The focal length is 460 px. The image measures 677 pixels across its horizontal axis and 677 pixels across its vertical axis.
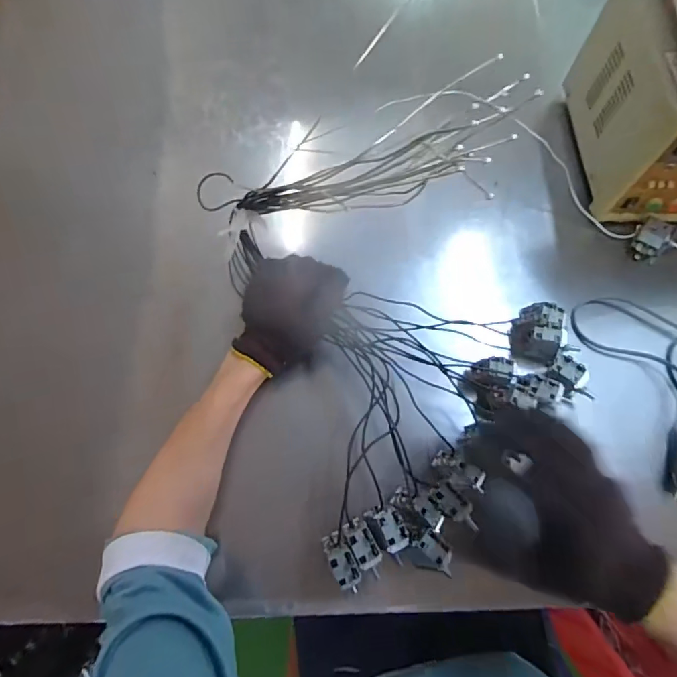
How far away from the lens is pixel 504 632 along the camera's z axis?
1.865 feet

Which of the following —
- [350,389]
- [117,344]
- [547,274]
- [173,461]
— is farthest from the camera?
[117,344]

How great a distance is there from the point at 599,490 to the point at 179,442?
0.38 metres

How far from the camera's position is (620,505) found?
1.249 ft

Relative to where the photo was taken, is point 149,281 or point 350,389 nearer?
point 350,389

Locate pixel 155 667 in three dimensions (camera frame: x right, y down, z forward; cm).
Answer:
(-12.6, 22.8, 31.8)

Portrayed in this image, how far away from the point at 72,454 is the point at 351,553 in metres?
0.56

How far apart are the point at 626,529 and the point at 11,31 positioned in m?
1.08

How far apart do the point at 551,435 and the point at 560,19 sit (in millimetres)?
1337

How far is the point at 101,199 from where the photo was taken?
805 mm

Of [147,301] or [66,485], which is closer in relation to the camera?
[66,485]

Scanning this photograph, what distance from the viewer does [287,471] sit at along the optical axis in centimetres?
52.9

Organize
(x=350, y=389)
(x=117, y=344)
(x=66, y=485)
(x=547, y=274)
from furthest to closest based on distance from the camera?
(x=117, y=344) → (x=66, y=485) → (x=547, y=274) → (x=350, y=389)

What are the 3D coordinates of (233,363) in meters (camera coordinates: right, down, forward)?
(-0.114, 0.027, 0.500)

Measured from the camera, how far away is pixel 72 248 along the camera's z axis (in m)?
0.79

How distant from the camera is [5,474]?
0.68m

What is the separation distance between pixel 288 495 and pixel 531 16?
4.735 feet

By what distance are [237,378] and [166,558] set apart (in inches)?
7.08

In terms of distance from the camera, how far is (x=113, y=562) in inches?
16.35

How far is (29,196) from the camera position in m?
0.73

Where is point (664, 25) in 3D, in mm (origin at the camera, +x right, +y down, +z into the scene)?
(372, -358, 526)

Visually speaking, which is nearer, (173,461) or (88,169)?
(173,461)

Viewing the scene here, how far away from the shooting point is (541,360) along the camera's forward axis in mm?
536
